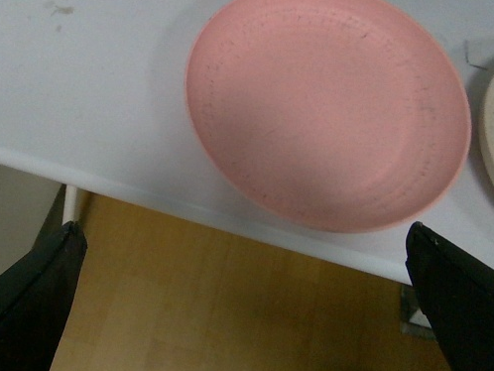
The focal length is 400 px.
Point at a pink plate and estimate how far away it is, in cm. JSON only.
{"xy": [326, 102], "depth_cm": 33.7}
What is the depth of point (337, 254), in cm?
28.7
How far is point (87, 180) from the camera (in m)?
0.291
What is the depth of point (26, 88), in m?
0.323
